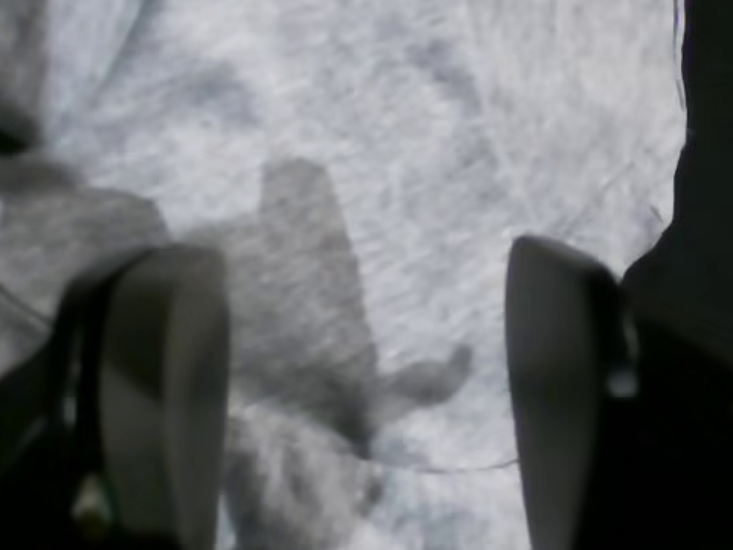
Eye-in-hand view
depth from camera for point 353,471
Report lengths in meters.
About 0.180 m from the camera.
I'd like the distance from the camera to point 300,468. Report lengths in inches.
Estimated at 6.8 in.
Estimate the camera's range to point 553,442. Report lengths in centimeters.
Estimated at 9.5 cm.
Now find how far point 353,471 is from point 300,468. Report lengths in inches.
Around 0.5 in.
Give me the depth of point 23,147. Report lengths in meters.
0.140 m from the camera.
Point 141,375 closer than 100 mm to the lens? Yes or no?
Yes.
